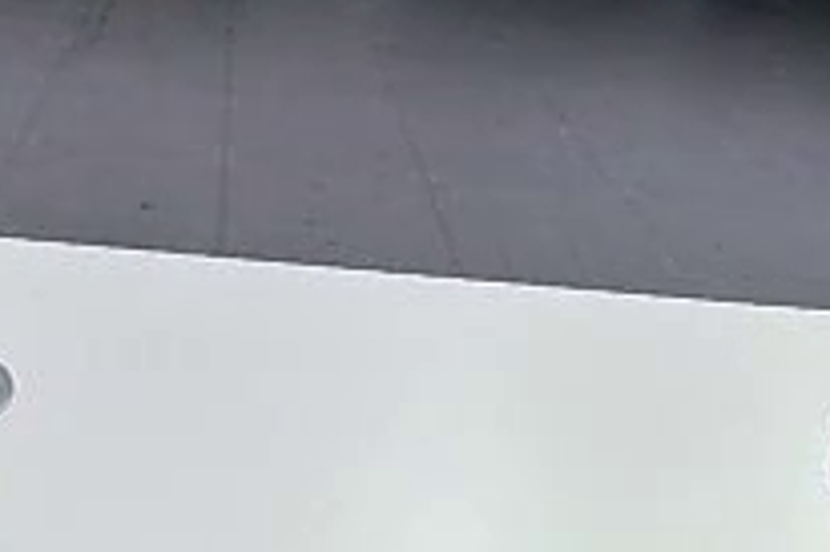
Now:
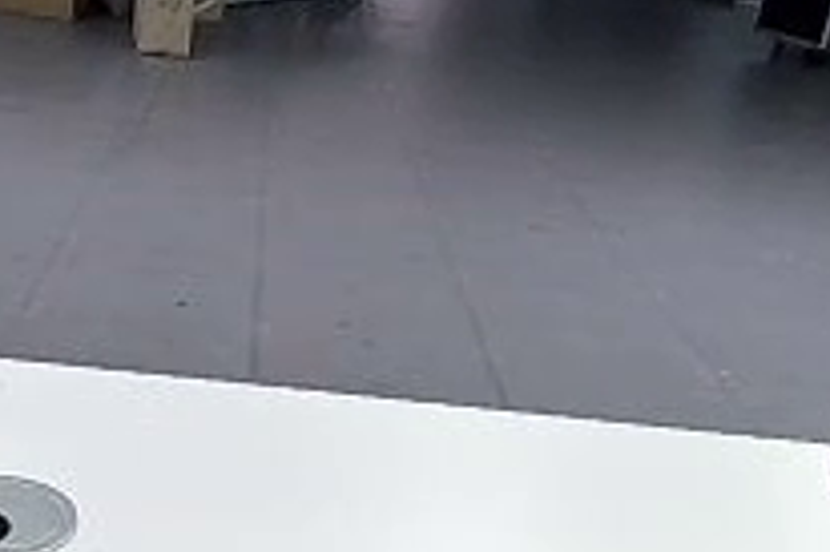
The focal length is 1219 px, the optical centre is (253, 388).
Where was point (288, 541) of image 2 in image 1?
[231, 407]
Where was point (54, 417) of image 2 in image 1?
out of view
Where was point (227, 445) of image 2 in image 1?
[170, 313]
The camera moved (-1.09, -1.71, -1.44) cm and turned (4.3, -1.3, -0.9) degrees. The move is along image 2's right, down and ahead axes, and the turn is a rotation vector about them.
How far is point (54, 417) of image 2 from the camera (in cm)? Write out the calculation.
Match in image 1: out of view, so can't triangulate
Depth ≈ 50.0 cm
